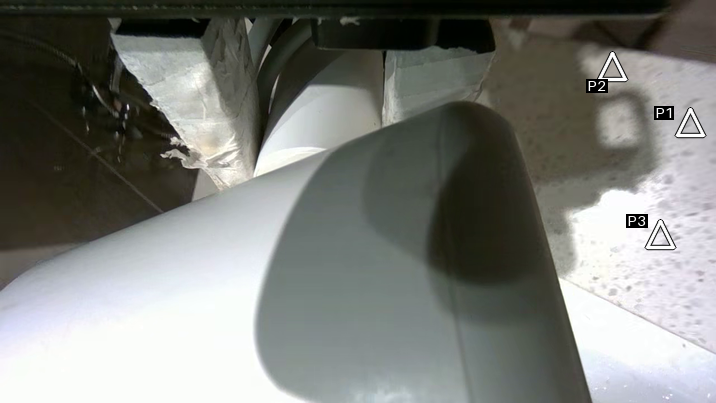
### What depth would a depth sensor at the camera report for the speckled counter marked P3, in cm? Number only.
20.5

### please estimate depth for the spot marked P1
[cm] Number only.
19.6

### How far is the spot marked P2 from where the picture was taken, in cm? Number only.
21.6

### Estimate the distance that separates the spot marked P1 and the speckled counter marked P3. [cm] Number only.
6.3

